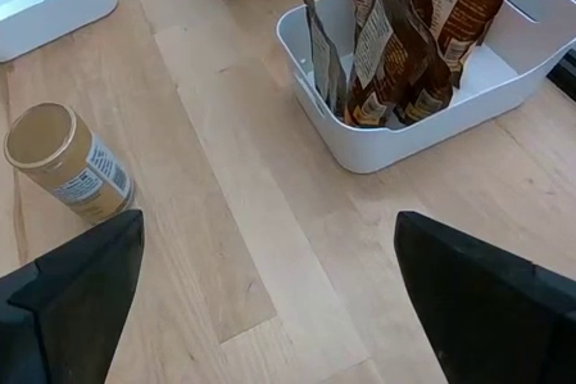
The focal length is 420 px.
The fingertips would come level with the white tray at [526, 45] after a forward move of 257 mm.
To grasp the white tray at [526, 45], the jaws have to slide right.
